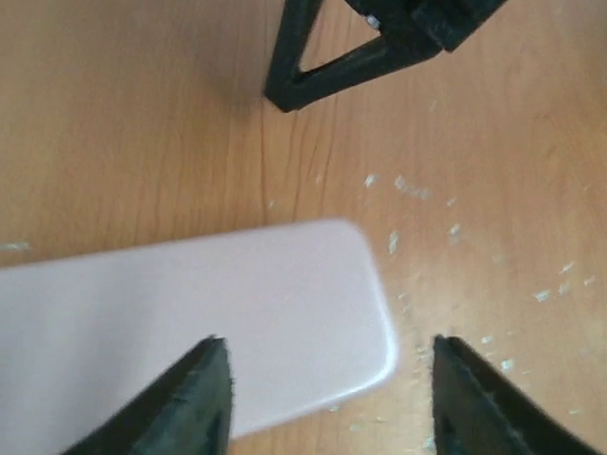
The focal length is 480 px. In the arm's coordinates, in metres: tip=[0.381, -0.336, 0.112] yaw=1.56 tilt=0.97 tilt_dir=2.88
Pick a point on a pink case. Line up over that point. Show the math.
Pink case: at (51, 343)
Going straight down, the gripper lands at: (257, 398)
Gap right in the picture ~ -0.064 m
Gap up in the picture ~ 0.012 m
Picture right, in the arm's axes = (cos(yaw), sin(yaw)) = (cos(1.56), sin(1.56)) = (0.011, 1.000)
Picture up, in the arm's axes = (-sin(yaw), cos(yaw)) = (-1.000, 0.011)
Move = gap right * picture right + gap up * picture up = -0.064 * (0.011, 1.000) + 0.012 * (-1.000, 0.011) = (-0.013, -0.064) m
Target = tip + move = (0.381, -0.336) + (-0.013, -0.064) = (0.368, -0.400) m
Distance to move = sqrt((-0.013)**2 + (-0.064)**2) = 0.065 m
Lined up to begin with (within 0.02 m)? 0.065 >= 0.02, so no
